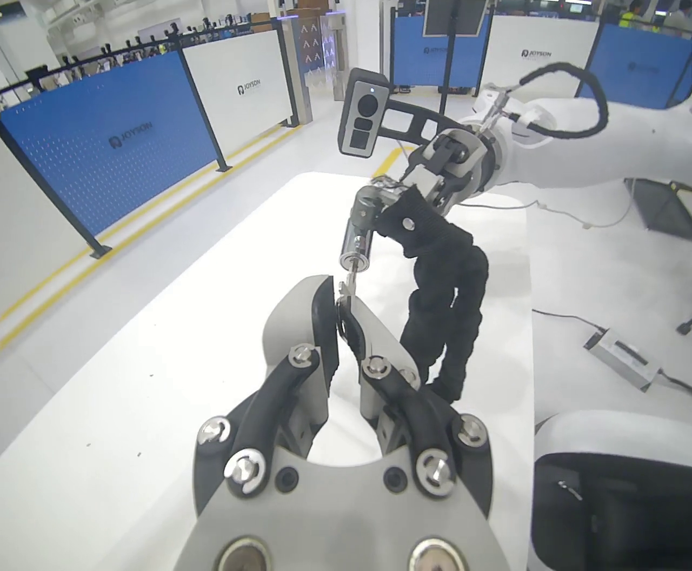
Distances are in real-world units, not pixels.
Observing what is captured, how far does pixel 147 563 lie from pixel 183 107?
9.698 ft

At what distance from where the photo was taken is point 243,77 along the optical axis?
2.579 m

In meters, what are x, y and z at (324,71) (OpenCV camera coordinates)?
(-0.184, -3.100, 3.465)

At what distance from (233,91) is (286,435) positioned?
3.425m

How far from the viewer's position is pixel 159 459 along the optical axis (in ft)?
0.917

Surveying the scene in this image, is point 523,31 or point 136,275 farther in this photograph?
point 523,31

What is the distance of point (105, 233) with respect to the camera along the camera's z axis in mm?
2153

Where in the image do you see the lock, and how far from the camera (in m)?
[358, 233], 0.144 m

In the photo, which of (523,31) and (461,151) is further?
(523,31)

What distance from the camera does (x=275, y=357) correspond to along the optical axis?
102 millimetres

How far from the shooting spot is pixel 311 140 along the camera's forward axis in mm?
2939

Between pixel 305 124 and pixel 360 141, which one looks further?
pixel 305 124

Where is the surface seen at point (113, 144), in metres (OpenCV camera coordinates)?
(-1.701, -1.131, 1.836)

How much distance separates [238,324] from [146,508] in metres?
0.235

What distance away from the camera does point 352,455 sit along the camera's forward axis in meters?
0.248

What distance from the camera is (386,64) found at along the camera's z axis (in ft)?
10.343

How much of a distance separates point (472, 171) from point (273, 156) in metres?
3.047

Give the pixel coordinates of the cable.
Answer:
(348, 290)

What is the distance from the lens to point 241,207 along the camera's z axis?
216.7 cm
